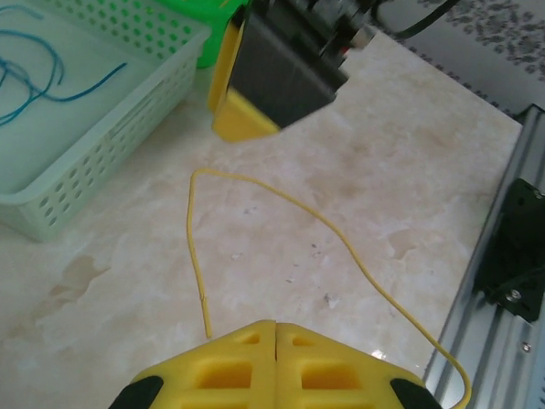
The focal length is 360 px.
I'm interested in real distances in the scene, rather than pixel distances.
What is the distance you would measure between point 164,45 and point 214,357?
1.299 ft

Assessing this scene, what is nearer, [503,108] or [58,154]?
[58,154]

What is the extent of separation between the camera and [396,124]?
1.591ft

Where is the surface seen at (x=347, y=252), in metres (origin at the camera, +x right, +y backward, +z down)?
(0.075, -0.358, 0.048)

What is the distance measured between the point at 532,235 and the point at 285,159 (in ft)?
0.91

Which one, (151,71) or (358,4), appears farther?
(151,71)

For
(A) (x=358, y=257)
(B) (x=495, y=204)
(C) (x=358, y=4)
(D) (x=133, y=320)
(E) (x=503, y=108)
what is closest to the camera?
(C) (x=358, y=4)

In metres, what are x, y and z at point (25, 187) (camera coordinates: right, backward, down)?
(-0.213, -0.308, -0.015)

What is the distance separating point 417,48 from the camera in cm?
66.3

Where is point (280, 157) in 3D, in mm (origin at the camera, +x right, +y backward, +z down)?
(9, -402, -52)

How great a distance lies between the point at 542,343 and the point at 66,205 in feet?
1.52

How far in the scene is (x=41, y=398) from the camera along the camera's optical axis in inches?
9.34

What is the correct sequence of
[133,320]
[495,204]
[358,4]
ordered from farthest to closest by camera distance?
[495,204]
[133,320]
[358,4]

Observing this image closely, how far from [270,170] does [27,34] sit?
310 millimetres

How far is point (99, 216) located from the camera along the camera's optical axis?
12.36 inches

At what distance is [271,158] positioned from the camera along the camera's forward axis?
39.8 centimetres

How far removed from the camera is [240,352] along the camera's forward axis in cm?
7.3

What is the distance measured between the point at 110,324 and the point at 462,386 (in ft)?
0.99

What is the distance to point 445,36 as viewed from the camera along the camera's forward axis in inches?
24.52

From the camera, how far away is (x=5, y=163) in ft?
1.03

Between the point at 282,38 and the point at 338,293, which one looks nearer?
the point at 282,38

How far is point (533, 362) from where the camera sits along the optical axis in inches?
13.49

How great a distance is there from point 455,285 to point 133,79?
0.41 metres
